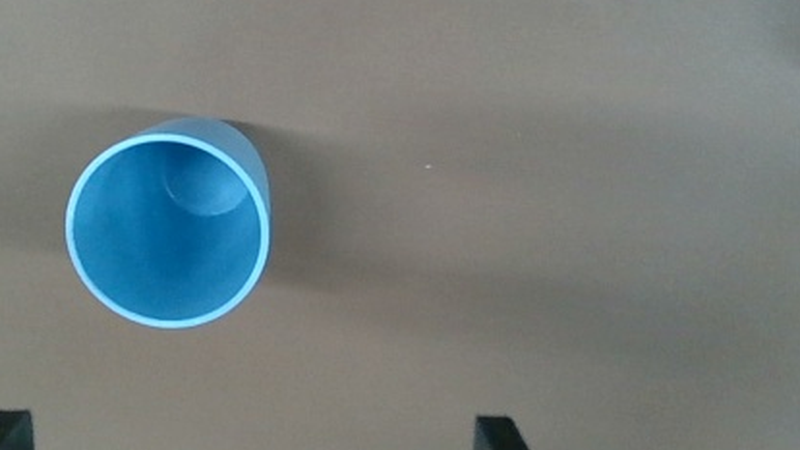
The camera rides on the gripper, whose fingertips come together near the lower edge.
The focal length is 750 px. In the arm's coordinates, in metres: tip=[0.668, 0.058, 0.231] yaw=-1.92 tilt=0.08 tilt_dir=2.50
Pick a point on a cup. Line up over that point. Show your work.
Cup: at (167, 226)
Going straight down, the gripper lands at: (295, 190)
Offset right in the picture ≈ -0.064 m
Offset up in the picture ≈ -0.013 m
Picture right, in the arm's axes = (cos(yaw), sin(yaw)) = (cos(-1.92), sin(-1.92)) = (-0.342, -0.940)
Picture up, in the arm's axes = (-sin(yaw), cos(yaw)) = (0.940, -0.342)
Move = offset right * picture right + offset up * picture up = -0.064 * (-0.342, -0.940) + (-0.013) * (0.940, -0.342) = (0.010, 0.065) m
Target = tip + move = (0.668, 0.058) + (0.010, 0.065) = (0.678, 0.123) m
Length of the move = sqrt(0.010^2 + 0.065^2) = 0.066 m
Lined up before moving (within 0.02 m)? 0.066 >= 0.02, so no
